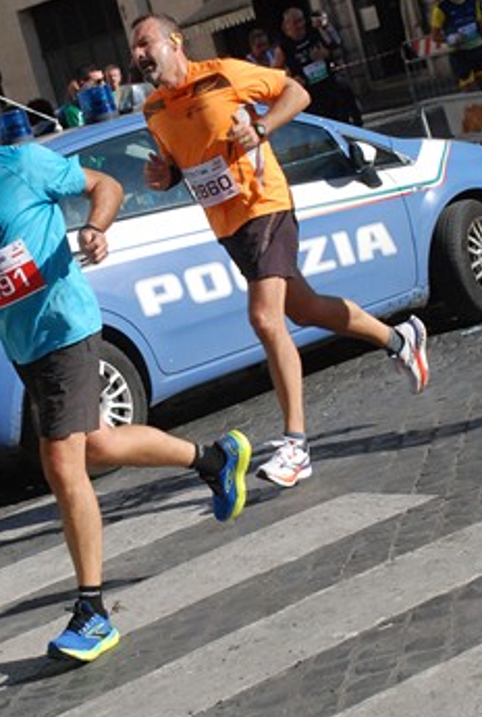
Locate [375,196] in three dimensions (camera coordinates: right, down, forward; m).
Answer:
(0.70, -0.85, 10.24)

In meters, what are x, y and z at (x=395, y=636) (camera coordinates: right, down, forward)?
(0.44, 0.79, 5.57)

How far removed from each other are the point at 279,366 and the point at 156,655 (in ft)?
7.35

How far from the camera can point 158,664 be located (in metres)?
5.93

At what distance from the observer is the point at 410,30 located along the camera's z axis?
34355 millimetres

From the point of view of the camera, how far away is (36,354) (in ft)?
21.3

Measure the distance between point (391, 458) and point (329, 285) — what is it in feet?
7.03

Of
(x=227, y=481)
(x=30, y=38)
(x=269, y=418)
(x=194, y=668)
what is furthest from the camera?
(x=30, y=38)

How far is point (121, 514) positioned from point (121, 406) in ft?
3.22

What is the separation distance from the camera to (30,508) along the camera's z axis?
8.93 meters

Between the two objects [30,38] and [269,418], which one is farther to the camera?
[30,38]

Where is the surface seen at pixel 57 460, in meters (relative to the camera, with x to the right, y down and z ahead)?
(-0.60, 0.33, 6.35)

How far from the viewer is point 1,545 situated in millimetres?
8283

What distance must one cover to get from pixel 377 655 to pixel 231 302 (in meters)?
4.28

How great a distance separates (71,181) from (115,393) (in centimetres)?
245

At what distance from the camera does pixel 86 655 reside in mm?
6117

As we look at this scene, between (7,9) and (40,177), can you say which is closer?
(40,177)

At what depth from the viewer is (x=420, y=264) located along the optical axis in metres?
10.5

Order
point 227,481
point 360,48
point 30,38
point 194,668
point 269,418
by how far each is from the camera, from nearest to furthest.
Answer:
point 194,668
point 227,481
point 269,418
point 360,48
point 30,38

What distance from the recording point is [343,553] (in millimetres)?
6615

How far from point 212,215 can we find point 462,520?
2074mm

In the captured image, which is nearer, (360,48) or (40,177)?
(40,177)

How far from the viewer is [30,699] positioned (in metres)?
5.96
